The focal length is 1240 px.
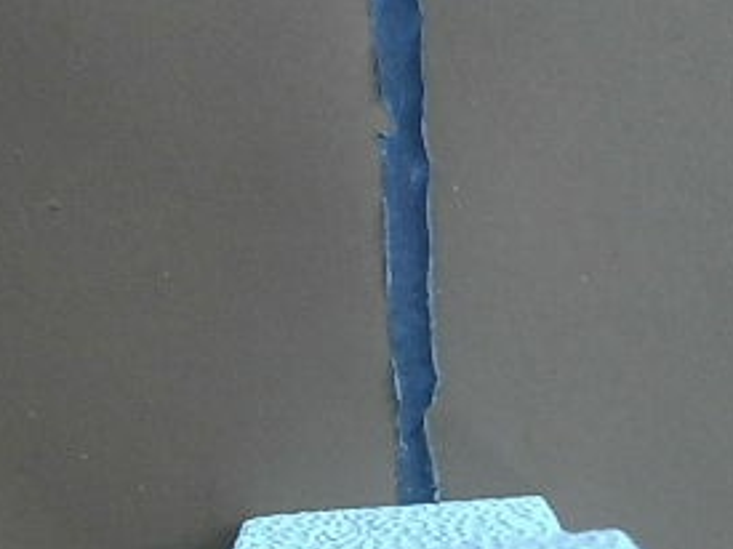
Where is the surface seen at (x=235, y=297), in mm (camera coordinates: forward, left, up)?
(245, 26, -4)

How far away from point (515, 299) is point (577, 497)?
0.135ft

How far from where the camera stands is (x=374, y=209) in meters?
0.244

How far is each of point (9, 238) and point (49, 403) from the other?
3.4 cm

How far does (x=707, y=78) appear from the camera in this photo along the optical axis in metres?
0.242

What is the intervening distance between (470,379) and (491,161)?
0.142 ft

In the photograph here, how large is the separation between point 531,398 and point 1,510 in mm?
108

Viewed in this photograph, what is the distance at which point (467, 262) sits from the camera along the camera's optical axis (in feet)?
0.802

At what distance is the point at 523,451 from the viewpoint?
0.810 ft

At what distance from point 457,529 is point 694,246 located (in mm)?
72

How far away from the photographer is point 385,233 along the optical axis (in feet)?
0.801

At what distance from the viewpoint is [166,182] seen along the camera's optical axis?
24.4 centimetres

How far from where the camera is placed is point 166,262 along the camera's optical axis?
0.802ft

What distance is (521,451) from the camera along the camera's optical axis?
24.7 centimetres

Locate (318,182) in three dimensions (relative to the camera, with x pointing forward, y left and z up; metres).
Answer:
(0.243, 0.009, 0.018)

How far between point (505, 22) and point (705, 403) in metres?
0.085

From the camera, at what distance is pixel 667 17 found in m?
0.241

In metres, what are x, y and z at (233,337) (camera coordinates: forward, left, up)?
(0.245, 0.026, -0.012)
